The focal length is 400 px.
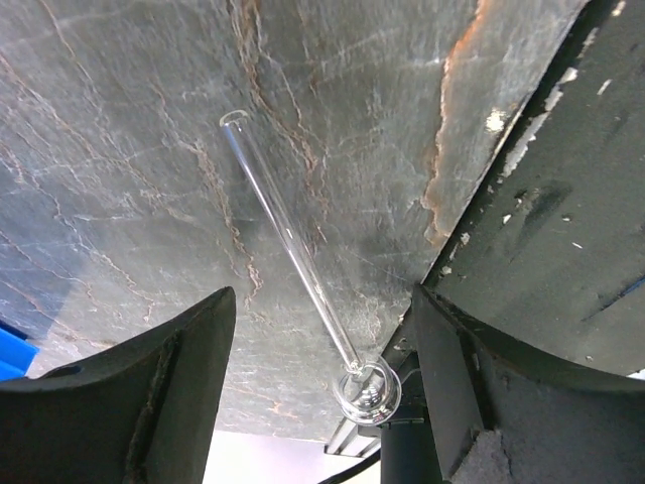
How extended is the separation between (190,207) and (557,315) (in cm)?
13.9

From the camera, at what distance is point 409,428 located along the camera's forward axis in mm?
248

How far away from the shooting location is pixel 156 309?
19.0 centimetres

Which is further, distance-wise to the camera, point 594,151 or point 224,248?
point 224,248

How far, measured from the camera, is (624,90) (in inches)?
3.06

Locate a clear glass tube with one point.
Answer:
[287, 242]

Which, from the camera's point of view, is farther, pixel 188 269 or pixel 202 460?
pixel 188 269

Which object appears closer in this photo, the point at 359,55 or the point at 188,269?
the point at 359,55

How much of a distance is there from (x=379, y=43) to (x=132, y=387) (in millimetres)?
79

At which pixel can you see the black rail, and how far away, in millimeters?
[564, 232], 114 millimeters

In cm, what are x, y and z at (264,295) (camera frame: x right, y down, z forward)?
(-2.7, 2.2, 16.7)

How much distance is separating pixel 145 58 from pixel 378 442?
445 millimetres

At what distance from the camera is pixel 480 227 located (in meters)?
0.117

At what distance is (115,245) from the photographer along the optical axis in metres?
0.145

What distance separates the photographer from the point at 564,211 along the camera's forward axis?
107 mm

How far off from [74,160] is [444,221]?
0.108 m

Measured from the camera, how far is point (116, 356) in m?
0.082

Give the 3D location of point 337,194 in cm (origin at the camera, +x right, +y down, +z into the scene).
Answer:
(0.3, -1.4, 11.2)

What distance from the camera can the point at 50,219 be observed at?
135 millimetres
